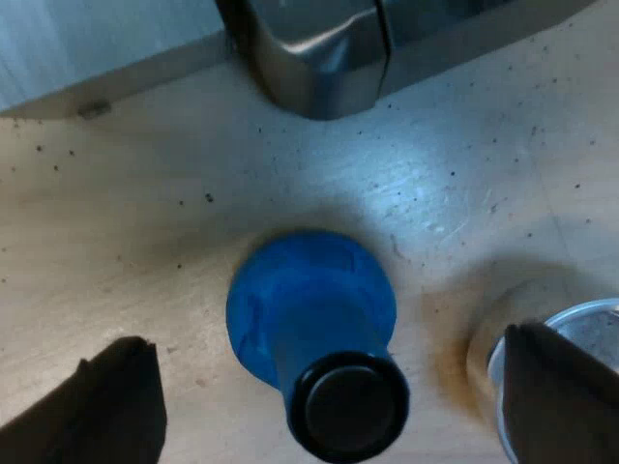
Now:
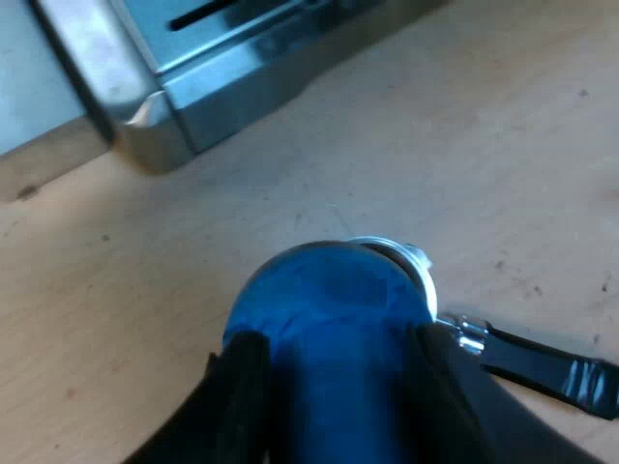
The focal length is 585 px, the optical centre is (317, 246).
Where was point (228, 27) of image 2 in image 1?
out of view
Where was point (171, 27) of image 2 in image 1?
out of view
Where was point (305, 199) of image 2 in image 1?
[510, 183]
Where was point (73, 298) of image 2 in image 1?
[147, 278]
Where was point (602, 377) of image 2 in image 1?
out of view
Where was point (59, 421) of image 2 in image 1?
hidden
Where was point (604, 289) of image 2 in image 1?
out of view
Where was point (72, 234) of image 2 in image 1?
[155, 182]
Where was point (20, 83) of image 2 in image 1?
out of view
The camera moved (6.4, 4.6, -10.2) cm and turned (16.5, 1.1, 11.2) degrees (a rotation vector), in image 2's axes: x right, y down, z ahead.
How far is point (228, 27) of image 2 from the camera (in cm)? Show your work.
Match in image 1: out of view, so can't triangulate
Estimated depth ≈ 23.6 cm
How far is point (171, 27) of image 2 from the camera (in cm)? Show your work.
Match in image 1: out of view, so can't triangulate
Estimated depth ≈ 23.2 cm
